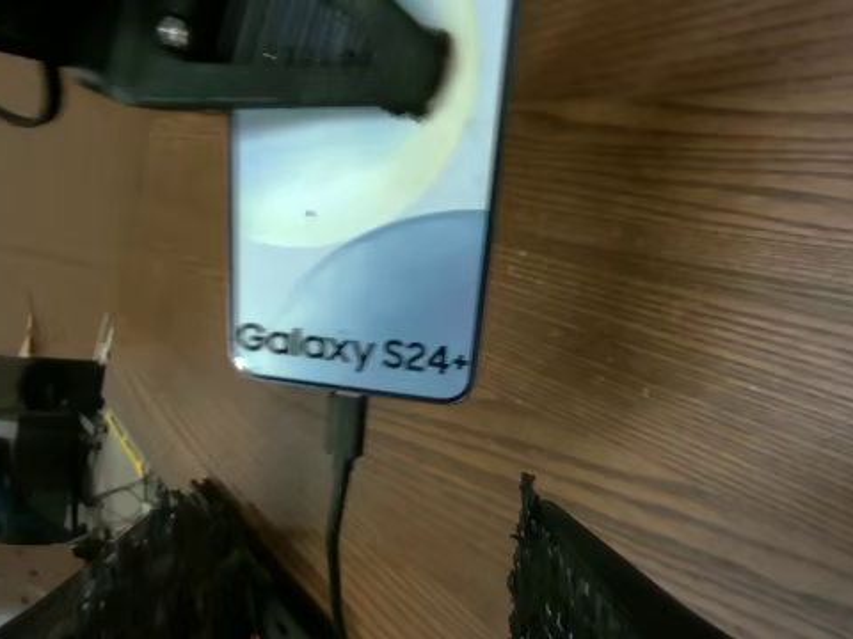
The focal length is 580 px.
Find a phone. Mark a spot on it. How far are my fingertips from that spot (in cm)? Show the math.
Where the fingertips would meet: pixel (370, 528), depth ≈ 9.5 cm
Phone: pixel (363, 197), depth ≈ 16.0 cm
Ahead = object depth − fingertip depth = 16.0 − 9.5 = 6.5 cm
Right of the fingertips ≈ -0.2 cm
Down from the fingertips ≈ -6.8 cm
Straight-line distance = √(ahead² + right² + down²) = √(6.5² + (-0.2)² + (-6.8)²) = 9.4 cm
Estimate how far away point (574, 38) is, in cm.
30.5
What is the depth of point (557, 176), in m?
0.305
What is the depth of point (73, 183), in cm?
81.2
